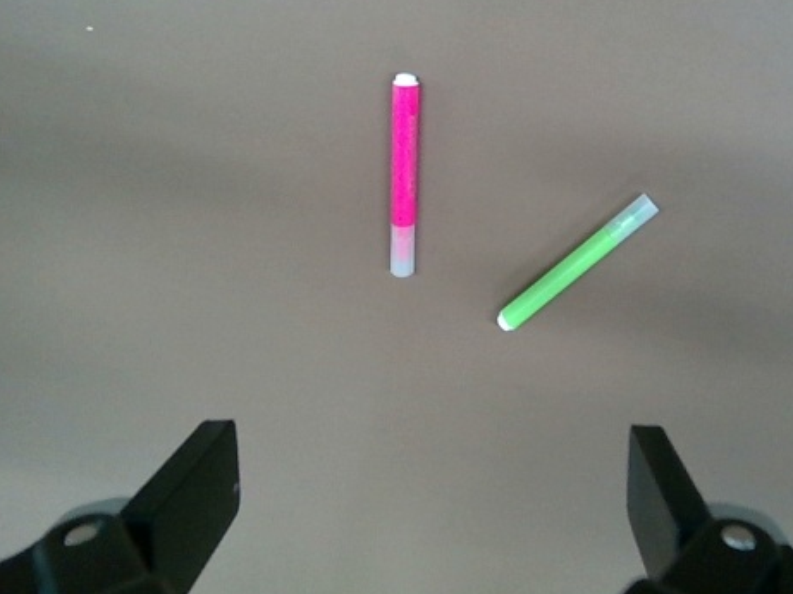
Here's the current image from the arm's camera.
Lateral offset direction of the light green pen at (642, 209) relative to the TCP: left or right?
Right.
Quick one: fingertip distance to the magenta-pink pen at (405, 85)?
Approx. 0.275 m.
The light green pen at (642, 209) - up or down from the gripper's centerline in the wrist image?
Up.
